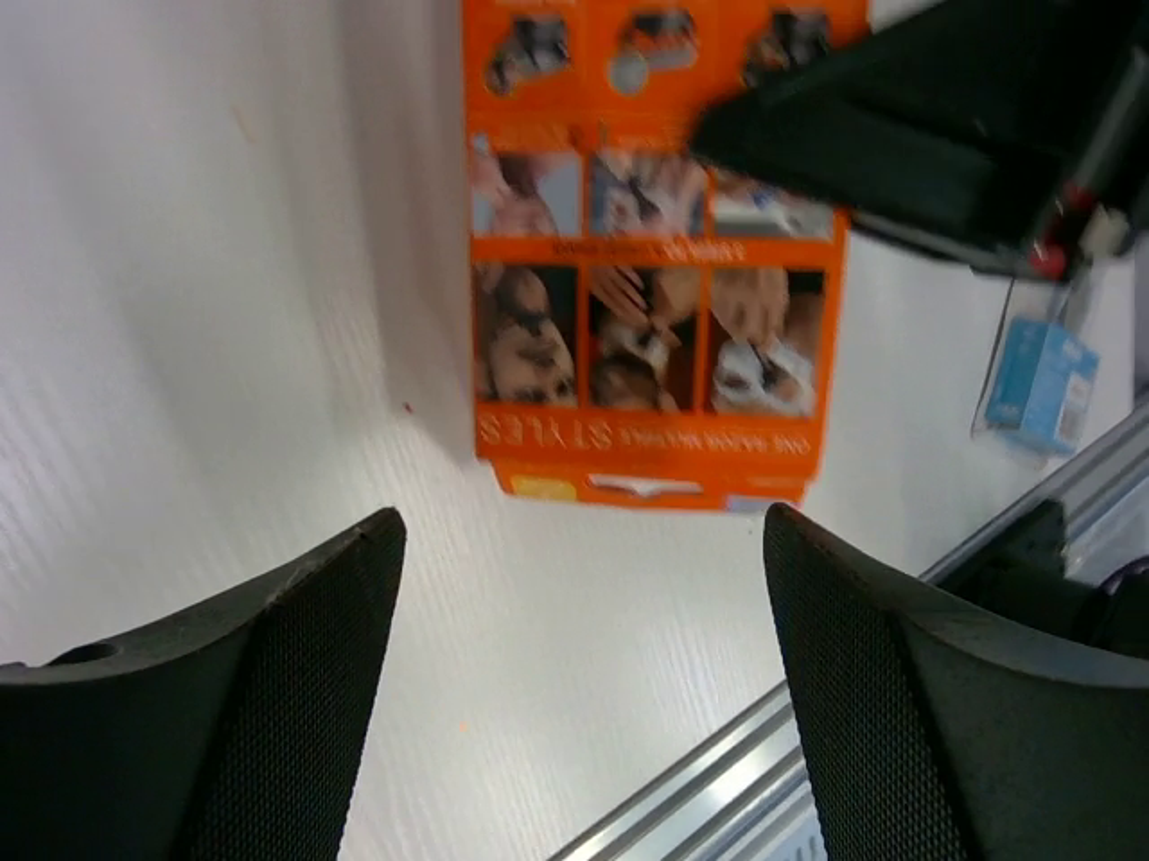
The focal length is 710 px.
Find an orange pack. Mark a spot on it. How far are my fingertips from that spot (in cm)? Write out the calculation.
Where the fingertips would meet: at (576, 521), depth ≈ 14.9 cm
Orange pack: at (656, 295), depth ≈ 18.8 cm
Ahead = object depth − fingertip depth = 18.8 − 14.9 = 3.9 cm
Right of the fingertips ≈ 2.1 cm
Down from the fingertips ≈ -5.5 cm
Total distance = √(ahead² + right² + down²) = √(3.9² + 2.1² + (-5.5)²) = 7.1 cm
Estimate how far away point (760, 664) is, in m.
0.359
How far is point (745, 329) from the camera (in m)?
0.186
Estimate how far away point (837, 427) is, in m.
0.365
